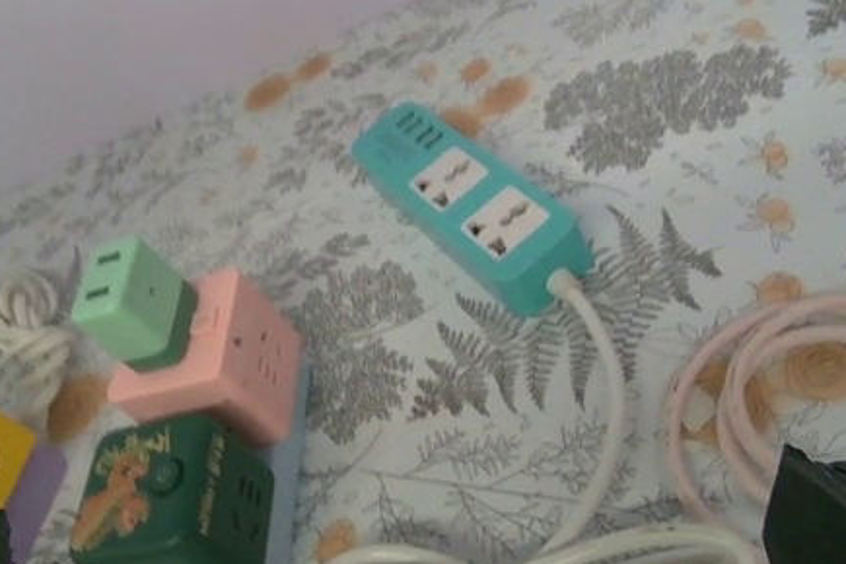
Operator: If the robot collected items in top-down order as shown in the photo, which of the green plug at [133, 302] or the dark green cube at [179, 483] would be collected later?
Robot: the dark green cube
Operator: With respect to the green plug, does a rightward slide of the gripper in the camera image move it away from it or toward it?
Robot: away from it
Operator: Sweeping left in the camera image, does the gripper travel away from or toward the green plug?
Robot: toward
